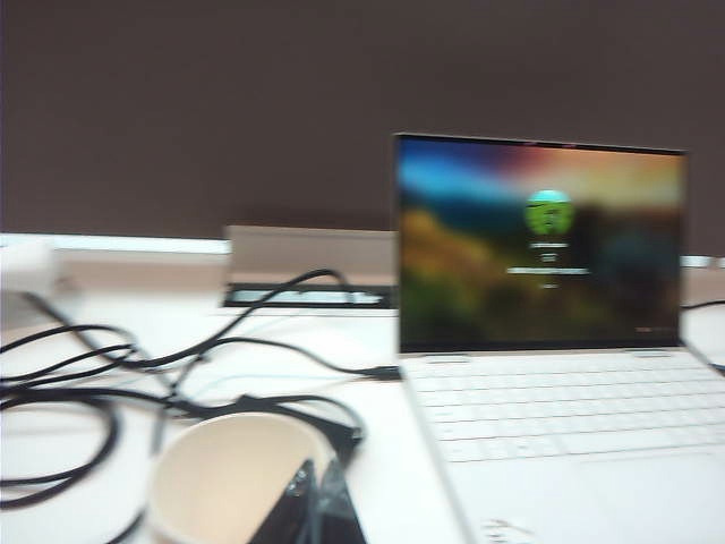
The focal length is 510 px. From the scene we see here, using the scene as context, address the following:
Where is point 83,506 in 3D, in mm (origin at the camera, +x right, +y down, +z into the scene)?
(-165, 133, 295)

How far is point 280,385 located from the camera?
1.348 ft

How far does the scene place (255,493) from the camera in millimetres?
222

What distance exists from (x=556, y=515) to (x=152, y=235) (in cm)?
50.8

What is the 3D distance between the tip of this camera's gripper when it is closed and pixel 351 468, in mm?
260

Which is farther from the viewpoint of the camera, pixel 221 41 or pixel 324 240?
pixel 324 240

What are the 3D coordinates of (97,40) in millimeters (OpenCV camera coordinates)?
(-270, -230, 509)

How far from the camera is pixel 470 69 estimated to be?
0.575 m

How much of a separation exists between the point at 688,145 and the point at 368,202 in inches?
16.26

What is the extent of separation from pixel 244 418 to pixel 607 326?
388 mm

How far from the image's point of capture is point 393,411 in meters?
0.395

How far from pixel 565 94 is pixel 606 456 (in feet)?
1.373

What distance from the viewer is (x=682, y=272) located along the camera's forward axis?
0.511 metres

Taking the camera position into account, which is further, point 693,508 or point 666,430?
point 666,430

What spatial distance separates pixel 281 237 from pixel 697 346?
1.511 ft

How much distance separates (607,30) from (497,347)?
0.387 m

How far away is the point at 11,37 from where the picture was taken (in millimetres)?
497

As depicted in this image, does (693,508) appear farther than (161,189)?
No

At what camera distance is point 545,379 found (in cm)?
44.3

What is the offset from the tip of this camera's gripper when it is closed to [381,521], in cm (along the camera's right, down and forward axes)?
(1.5, 10.8, 20.8)

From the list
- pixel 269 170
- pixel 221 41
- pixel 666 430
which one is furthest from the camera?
pixel 269 170

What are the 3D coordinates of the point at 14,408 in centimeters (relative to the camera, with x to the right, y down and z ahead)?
(-25.1, 9.5, 36.1)

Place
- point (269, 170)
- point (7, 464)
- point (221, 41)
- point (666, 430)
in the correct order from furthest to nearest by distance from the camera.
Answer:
point (269, 170) > point (221, 41) > point (666, 430) > point (7, 464)

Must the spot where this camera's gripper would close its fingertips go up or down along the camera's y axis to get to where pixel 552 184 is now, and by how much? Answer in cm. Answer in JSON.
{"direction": "up", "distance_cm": 12.0}

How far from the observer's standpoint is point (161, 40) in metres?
0.517

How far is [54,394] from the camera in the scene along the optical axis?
14.58 inches

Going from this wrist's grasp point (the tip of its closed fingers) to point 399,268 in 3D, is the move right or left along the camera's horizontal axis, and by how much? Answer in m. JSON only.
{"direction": "right", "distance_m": 0.033}
